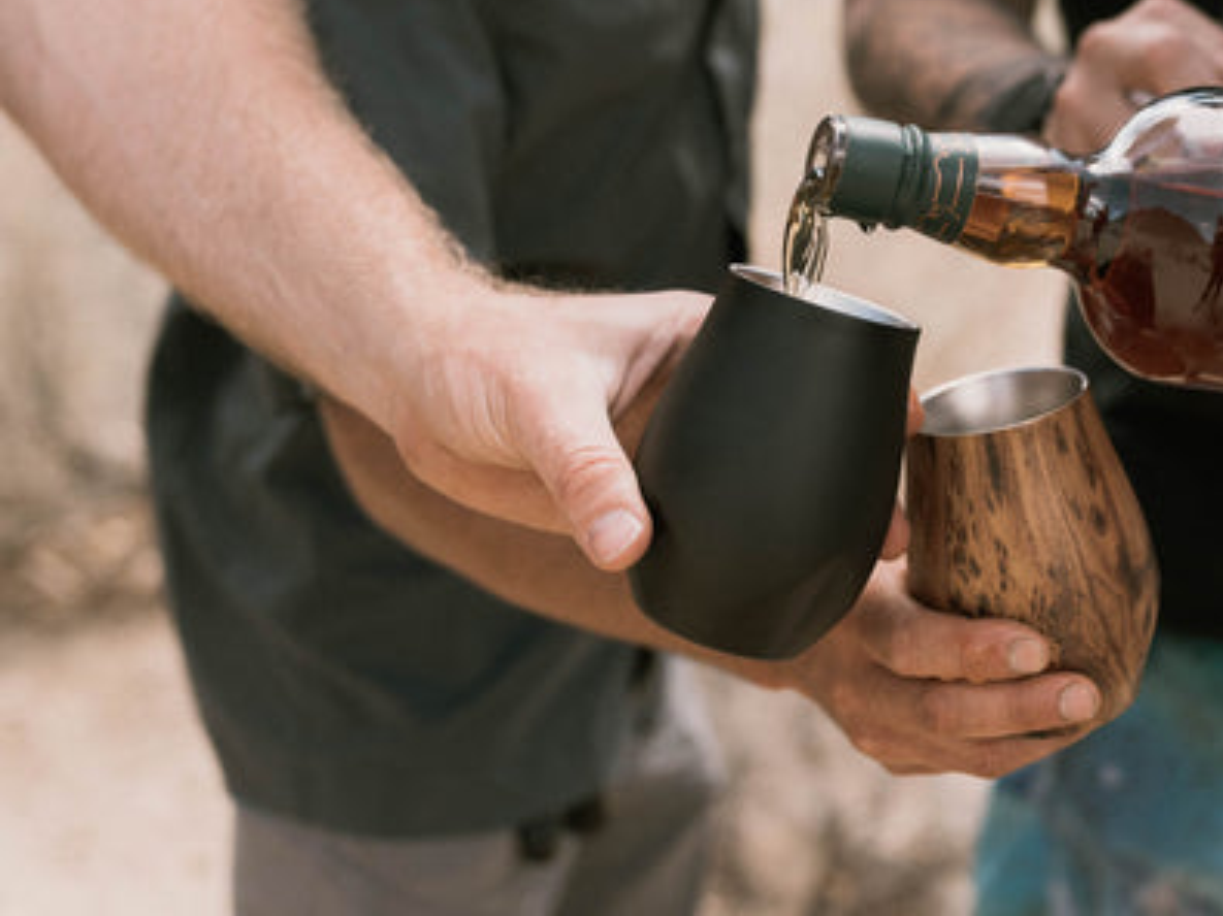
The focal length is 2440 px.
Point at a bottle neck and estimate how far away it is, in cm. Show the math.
Pixel: (952, 187)
Opposite edges: (812, 156), (1075, 215)
Size in the image = √((1075 − 812)² + (215 − 156)²) = 270 px
True size ≈ 8.0 cm
Depth = focal length × true size ÷ size in the image = 2440 × 8.0 ÷ 270 = 72.3 cm
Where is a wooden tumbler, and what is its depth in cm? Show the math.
Pixel: (1032, 521)
Opposite edges: (955, 382), (1134, 694)
Size in the image = √((1134 − 955)² + (694 − 382)²) = 360 px
True size ≈ 11.2 cm
Depth = focal length × true size ÷ size in the image = 2440 × 11.2 ÷ 360 = 75.9 cm
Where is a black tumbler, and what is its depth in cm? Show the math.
Pixel: (772, 465)
Opposite edges: (722, 648), (822, 286)
Size in the image = √((822 − 722)² + (648 − 286)²) = 376 px
True size ≈ 10.9 cm
Depth = focal length × true size ÷ size in the image = 2440 × 10.9 ÷ 376 = 70.7 cm
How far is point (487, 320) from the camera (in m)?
0.79
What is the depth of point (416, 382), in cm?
79.7
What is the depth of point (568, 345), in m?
0.78
